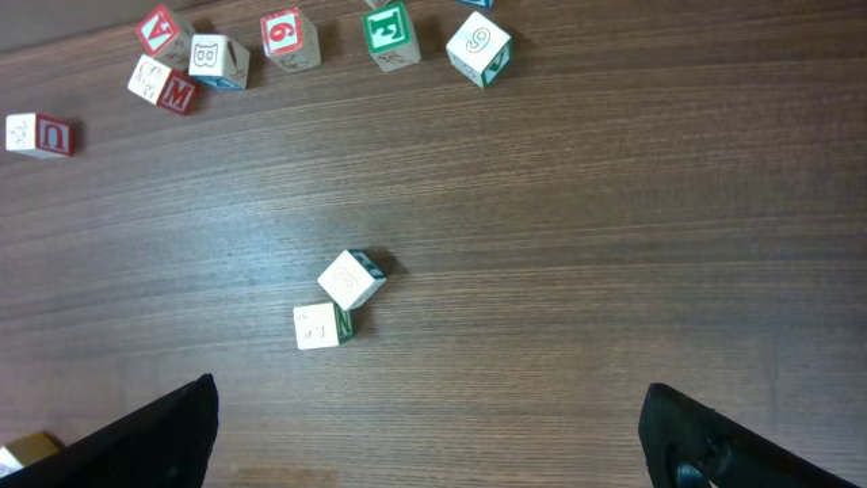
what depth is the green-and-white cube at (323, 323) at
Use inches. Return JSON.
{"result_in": 11.7}
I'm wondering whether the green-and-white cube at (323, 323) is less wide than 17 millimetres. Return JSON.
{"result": false}
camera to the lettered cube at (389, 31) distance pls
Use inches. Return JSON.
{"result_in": 11.5}
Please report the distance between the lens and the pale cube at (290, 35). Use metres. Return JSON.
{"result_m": 0.307}
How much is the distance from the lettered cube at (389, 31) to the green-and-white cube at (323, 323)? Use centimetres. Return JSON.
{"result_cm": 20.0}
